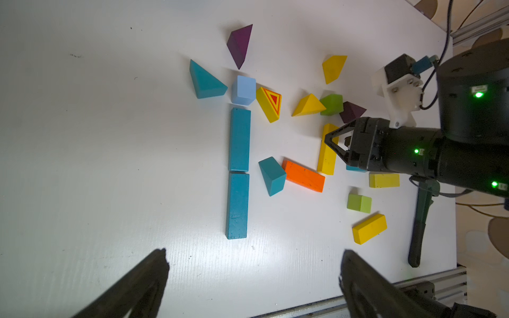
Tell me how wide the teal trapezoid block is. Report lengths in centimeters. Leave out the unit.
3.6
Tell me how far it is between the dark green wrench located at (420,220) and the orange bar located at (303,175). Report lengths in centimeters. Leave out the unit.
38.3
